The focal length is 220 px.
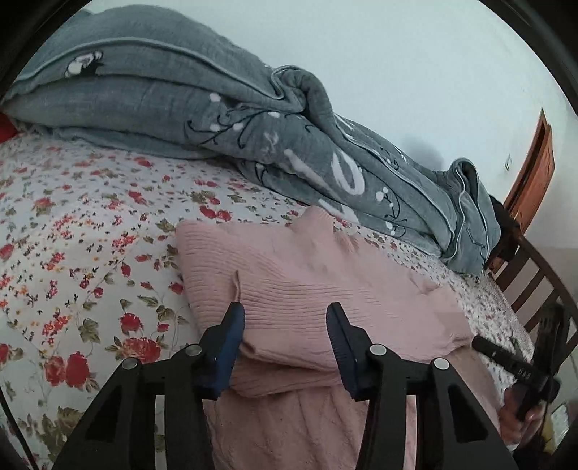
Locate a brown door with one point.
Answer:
(535, 170)

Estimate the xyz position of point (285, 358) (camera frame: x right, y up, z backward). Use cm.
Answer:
(0.0, -5.7, -11.0)

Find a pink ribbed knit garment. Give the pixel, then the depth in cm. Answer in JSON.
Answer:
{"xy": [307, 275], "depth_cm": 20.7}

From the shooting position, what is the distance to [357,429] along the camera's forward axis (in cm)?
9.7

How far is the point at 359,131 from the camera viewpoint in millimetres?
499

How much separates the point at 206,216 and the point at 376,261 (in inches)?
9.78

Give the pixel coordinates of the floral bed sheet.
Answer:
[72, 235]

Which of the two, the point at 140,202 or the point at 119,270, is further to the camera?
the point at 140,202

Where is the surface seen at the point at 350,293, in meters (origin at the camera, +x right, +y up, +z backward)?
(0.063, -0.040, -0.204)

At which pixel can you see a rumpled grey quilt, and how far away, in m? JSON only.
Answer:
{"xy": [217, 119], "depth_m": 0.283}

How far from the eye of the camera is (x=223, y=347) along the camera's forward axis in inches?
3.05

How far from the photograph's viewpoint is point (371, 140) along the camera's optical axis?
49.6 cm

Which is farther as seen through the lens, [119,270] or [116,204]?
[116,204]

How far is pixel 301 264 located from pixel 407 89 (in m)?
0.82

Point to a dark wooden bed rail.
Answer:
[539,277]

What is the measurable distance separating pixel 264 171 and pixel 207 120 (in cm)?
13.3

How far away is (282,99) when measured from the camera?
0.34 m

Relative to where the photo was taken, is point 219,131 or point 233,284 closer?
point 233,284

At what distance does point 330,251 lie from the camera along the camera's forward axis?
10.28 inches

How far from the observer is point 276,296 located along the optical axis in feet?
0.46

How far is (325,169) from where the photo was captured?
35.7 cm

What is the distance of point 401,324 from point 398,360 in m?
0.16
